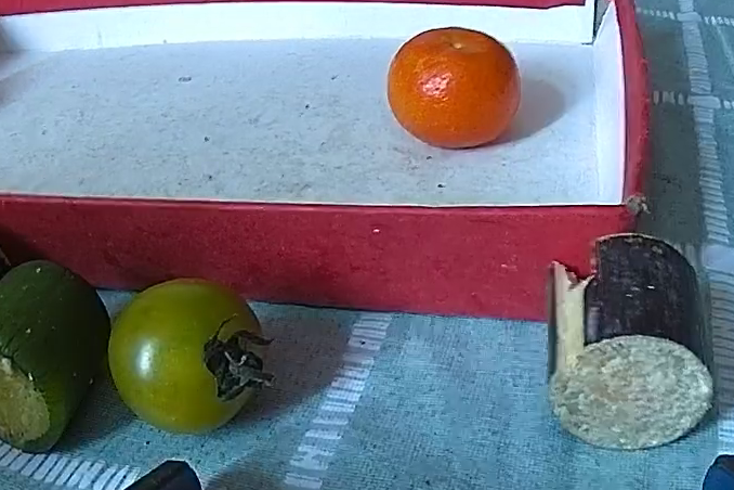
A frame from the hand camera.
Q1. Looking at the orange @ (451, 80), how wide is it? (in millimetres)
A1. Close to 44 mm.

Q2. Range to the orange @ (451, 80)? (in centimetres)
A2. Approximately 25.3 cm.

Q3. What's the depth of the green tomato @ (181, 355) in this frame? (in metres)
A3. Looks like 0.159 m.

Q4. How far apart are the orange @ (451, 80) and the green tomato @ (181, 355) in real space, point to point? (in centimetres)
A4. 13.4 cm or so.

